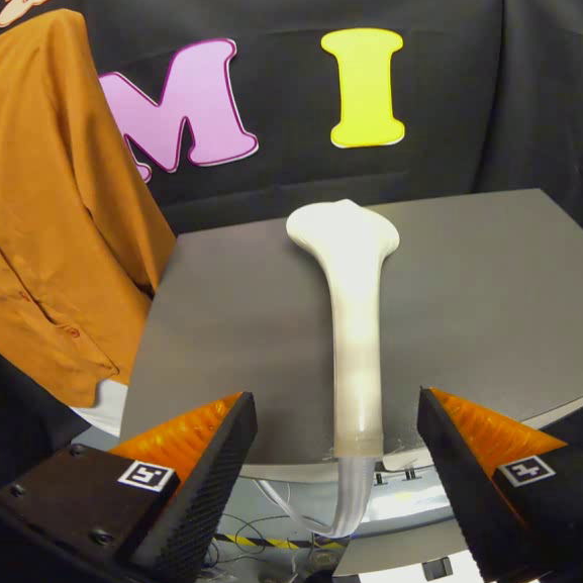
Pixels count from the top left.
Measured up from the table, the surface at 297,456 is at 0 millimeters.
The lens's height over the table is 244 millimeters.
